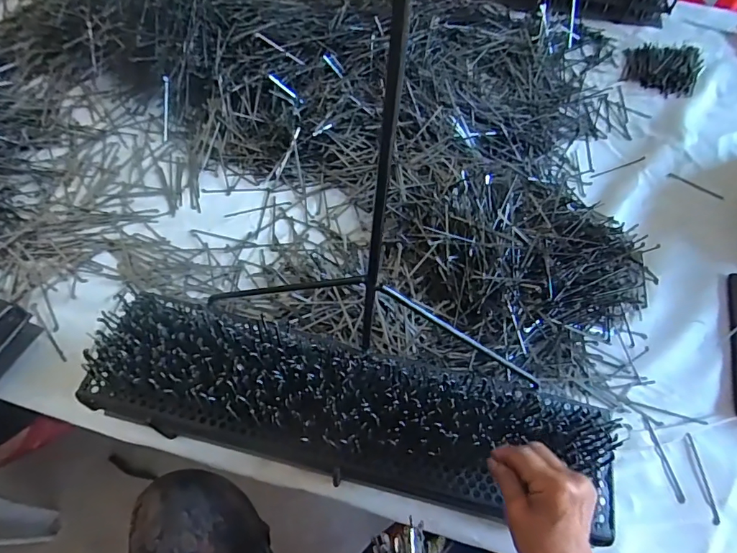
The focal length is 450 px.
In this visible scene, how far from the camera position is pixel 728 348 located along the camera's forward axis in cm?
66.3

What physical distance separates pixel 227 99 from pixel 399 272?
47.1 cm

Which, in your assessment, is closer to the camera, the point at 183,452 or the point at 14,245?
the point at 183,452

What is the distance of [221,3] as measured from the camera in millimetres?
932

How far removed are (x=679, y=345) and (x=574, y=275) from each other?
0.206m

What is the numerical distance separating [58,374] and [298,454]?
1.246 feet

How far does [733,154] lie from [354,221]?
2.578 ft

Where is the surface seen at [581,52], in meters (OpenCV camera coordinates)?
(0.487, -0.507, 1.046)

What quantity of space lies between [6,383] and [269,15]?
2.661ft

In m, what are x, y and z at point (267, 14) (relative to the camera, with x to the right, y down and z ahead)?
(-0.205, -0.531, 0.963)

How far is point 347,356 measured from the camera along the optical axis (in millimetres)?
512

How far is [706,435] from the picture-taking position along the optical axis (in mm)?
589

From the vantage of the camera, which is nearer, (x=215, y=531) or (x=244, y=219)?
(x=215, y=531)

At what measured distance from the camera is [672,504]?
0.545 meters

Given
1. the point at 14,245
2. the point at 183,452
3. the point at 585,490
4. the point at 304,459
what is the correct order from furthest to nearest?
the point at 14,245, the point at 183,452, the point at 304,459, the point at 585,490

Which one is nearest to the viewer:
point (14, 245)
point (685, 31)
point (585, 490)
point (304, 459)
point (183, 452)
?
point (585, 490)

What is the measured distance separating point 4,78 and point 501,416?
105.9 cm

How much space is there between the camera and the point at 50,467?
39.95 inches

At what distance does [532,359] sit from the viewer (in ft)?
2.014

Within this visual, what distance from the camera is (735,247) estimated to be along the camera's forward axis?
789mm

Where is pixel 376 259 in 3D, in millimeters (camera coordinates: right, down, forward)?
(8, -15, 414)

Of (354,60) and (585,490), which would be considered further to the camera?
(354,60)

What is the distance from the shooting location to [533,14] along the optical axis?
3.584 feet
